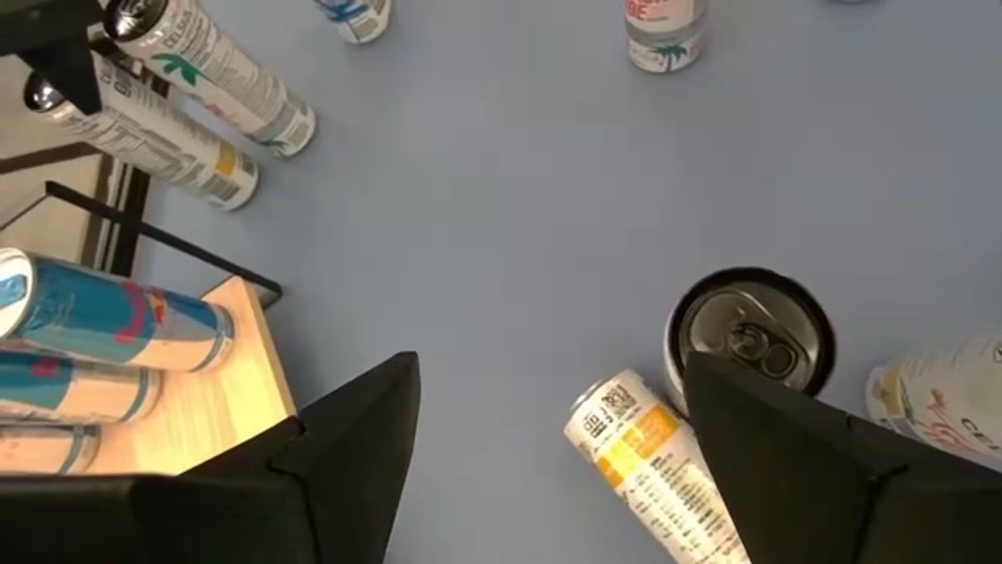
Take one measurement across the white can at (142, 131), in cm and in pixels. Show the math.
Physical span ~ 5.5 cm
Edge pixels: (127, 162), (161, 97)
Span in pixels = sqrt((161 - 127)**2 + (162 - 97)**2) = 73 px
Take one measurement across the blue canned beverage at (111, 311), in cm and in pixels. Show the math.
Physical span ~ 5.2 cm
Edge pixels: (98, 361), (121, 278)
Span in pixels = sqrt((121 - 98)**2 + (361 - 278)**2) = 86 px
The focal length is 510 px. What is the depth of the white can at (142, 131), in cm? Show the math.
Distance = focal length * physical span / span in pixels = 510 * 5.5 / 73 = 38.4 cm
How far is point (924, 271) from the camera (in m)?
0.31
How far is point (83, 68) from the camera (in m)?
0.32
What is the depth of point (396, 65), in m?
0.47
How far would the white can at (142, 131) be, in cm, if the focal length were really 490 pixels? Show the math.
Distance = focal length * physical span / span in pixels = 490 * 5.5 / 73 = 36.9 cm
